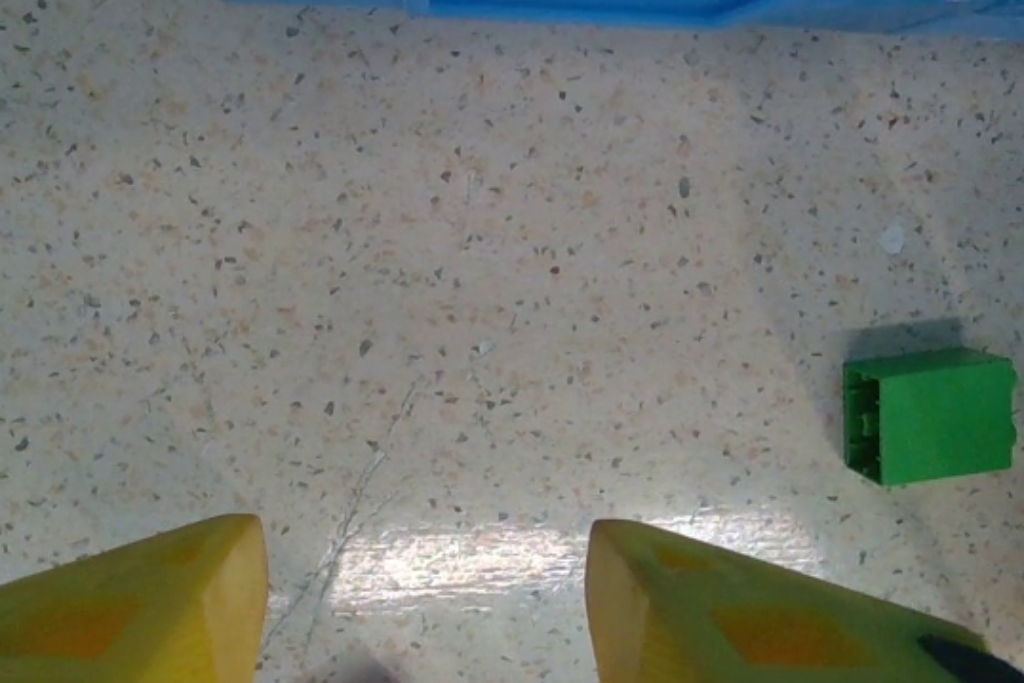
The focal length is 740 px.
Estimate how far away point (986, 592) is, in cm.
22.4
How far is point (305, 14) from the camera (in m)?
0.183
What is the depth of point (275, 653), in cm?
20.4
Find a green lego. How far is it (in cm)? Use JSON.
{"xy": [929, 415], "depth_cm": 19.7}
